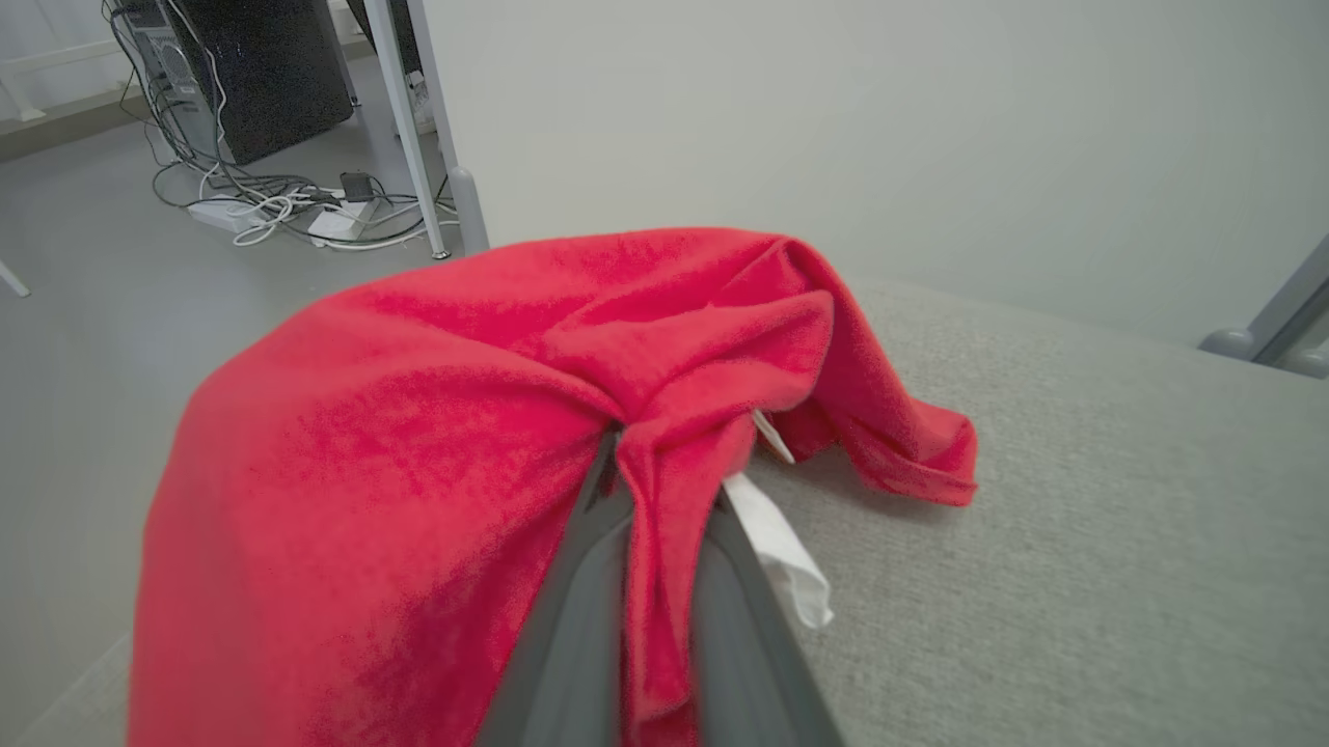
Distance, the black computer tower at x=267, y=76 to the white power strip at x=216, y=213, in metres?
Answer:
0.564
